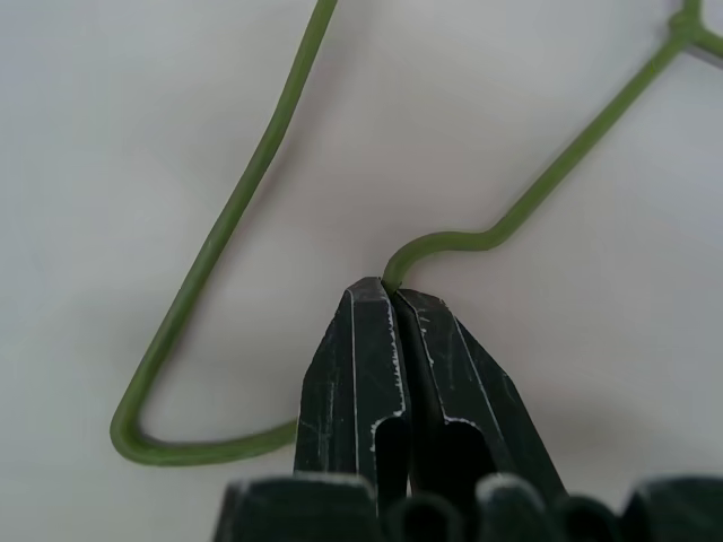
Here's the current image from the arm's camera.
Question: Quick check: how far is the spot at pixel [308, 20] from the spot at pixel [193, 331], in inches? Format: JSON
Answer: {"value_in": 2.9}

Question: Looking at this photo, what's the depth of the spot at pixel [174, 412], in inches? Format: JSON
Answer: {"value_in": 3.8}

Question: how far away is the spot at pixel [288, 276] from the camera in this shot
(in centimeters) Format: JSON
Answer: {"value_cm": 10.2}

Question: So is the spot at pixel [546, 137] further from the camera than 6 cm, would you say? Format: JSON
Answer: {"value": true}

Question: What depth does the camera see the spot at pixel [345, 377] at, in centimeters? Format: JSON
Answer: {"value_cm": 6.4}

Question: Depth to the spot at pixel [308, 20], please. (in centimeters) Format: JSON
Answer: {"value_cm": 10.0}

